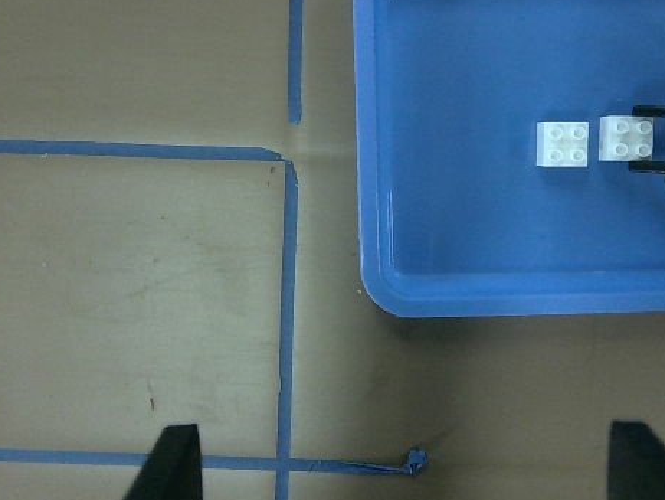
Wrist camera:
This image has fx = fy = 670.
### If we only count the gripper's forward direction, how far is the block seen at 562,143 from the fingertips? I need it in centimeters.
32.7 centimetres forward.

### From the hand camera, give the block seen at 562,143's vertical offset from the gripper centerline. I need it in centimeters.
Offset is 5.7 centimetres up.

### How far to the side of the end effector does the block seen at 562,143 lie? I need it in centimeters.
Probably 13.5 centimetres right.

